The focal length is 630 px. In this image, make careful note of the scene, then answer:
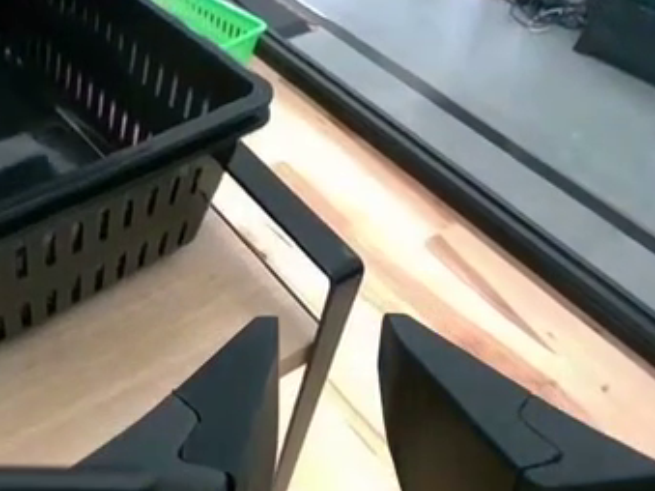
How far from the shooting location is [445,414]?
7.7cm

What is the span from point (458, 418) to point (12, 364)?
139 mm

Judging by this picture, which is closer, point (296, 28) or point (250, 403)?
point (250, 403)

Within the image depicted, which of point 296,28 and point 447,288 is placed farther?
point 296,28

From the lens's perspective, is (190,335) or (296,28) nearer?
(190,335)

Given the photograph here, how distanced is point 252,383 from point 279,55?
51.9cm

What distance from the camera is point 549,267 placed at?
454mm

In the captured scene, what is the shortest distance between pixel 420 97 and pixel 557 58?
2.825 feet

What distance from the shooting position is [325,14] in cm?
271.2

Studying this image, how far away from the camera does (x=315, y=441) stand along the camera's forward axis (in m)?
0.333

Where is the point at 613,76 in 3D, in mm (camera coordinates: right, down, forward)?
(1248, -744, 2889)

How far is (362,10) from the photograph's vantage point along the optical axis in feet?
9.193

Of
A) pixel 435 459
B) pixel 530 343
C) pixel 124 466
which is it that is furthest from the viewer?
pixel 530 343

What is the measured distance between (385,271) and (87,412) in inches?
11.21

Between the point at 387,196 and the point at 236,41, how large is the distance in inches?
6.72

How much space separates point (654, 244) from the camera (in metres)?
2.138

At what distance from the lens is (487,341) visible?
404 mm

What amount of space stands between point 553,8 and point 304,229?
336.6 centimetres

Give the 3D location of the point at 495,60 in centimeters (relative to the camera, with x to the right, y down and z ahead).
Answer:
(70.5, -78.2, 274.7)

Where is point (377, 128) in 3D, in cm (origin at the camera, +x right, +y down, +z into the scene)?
(3.9, -9.2, 50.6)

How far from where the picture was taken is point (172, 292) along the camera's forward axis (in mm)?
192

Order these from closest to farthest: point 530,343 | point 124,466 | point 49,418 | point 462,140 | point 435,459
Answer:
1. point 124,466
2. point 435,459
3. point 49,418
4. point 530,343
5. point 462,140

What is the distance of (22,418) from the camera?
158 mm
